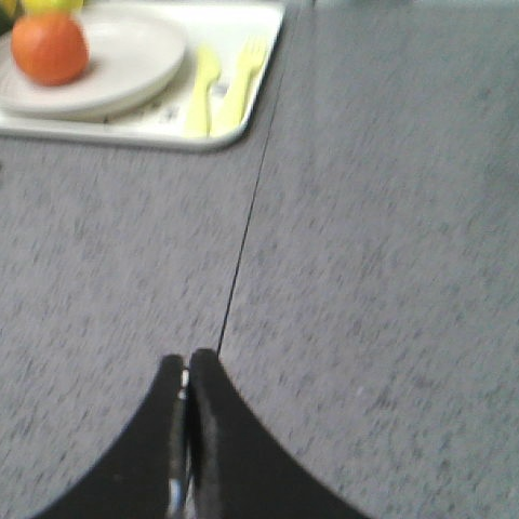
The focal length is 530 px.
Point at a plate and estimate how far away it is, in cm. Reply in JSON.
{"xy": [135, 48], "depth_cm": 58.5}
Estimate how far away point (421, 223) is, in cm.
35.2
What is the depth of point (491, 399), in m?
0.26
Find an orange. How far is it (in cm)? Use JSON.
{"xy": [49, 42], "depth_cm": 48.3}
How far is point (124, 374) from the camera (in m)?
0.28
